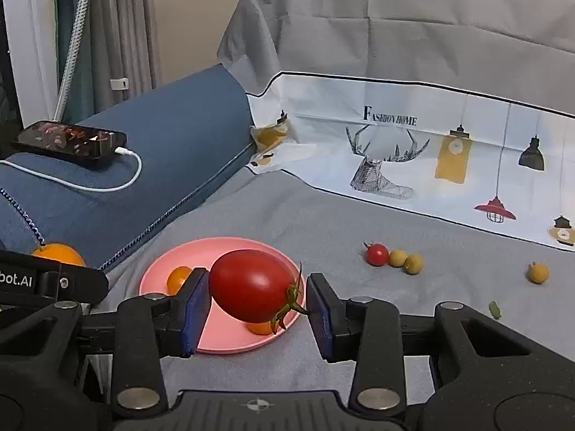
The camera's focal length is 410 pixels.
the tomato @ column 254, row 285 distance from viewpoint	12.8 centimetres
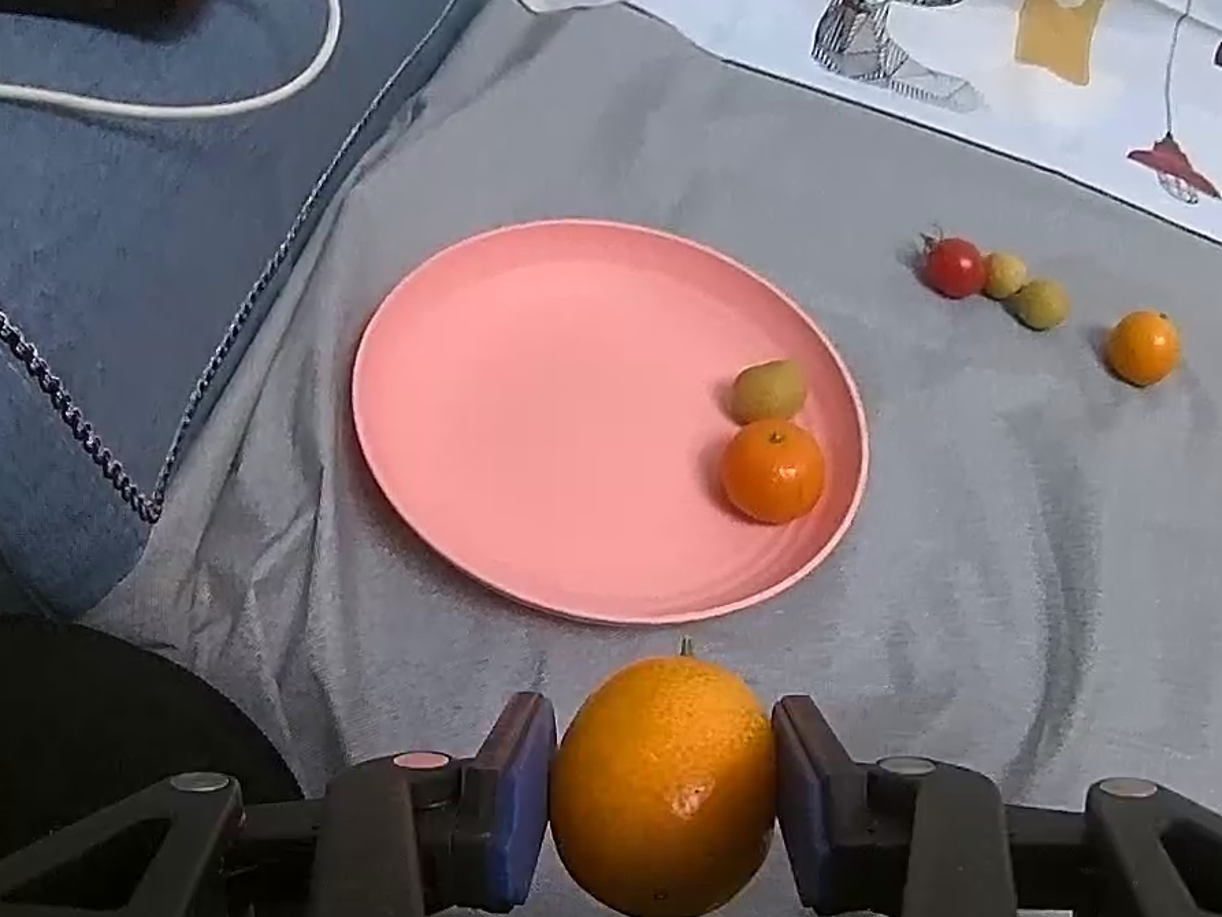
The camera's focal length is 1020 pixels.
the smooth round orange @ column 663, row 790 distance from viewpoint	12.4 centimetres
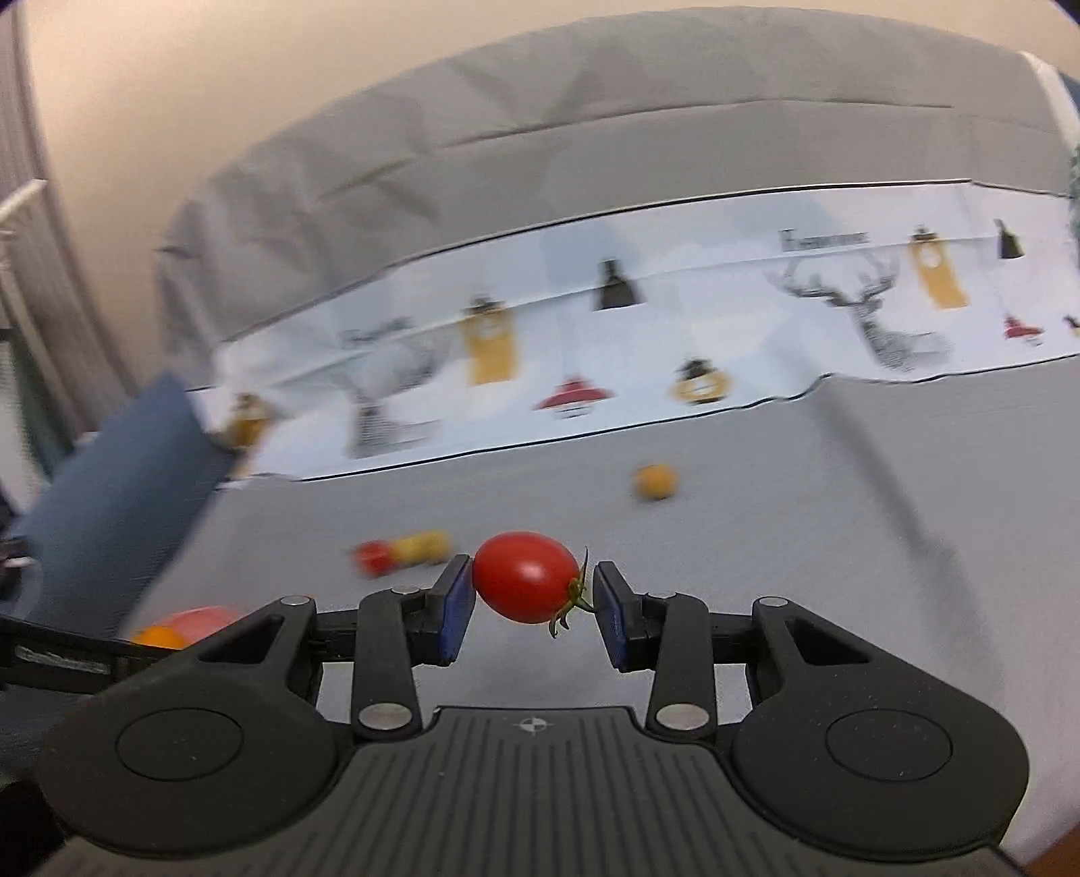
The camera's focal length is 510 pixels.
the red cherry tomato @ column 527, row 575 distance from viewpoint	12.9 centimetres
